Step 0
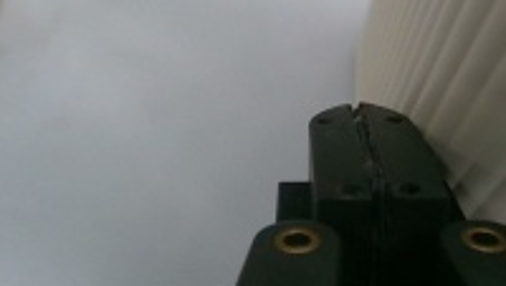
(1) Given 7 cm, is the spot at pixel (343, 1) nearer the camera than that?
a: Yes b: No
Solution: b
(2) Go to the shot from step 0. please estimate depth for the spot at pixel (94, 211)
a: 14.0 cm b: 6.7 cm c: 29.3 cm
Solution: a
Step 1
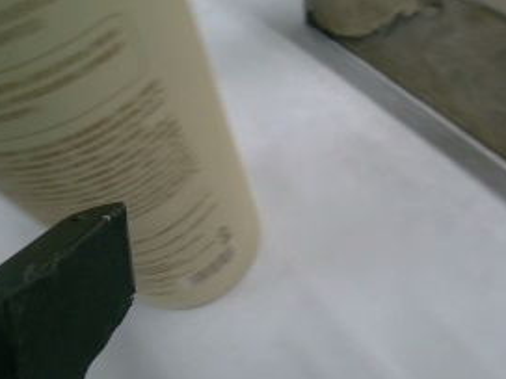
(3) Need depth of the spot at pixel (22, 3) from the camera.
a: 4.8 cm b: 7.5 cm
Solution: b
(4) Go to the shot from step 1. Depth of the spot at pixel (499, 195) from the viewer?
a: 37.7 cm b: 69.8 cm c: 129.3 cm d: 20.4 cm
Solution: d
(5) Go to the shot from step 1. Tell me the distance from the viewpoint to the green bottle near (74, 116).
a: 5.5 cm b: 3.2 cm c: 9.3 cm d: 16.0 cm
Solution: c
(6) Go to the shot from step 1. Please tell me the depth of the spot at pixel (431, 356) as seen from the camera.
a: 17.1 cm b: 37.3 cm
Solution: a
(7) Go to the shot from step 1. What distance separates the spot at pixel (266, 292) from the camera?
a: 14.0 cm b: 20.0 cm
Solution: b
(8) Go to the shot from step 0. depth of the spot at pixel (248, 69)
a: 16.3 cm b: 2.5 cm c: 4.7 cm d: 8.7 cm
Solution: a
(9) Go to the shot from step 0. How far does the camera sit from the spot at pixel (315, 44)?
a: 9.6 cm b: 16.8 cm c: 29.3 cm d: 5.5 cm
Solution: b
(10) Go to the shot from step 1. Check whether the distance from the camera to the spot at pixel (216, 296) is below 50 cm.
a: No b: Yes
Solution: b
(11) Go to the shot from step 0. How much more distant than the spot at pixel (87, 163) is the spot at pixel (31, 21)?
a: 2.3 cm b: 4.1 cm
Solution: a
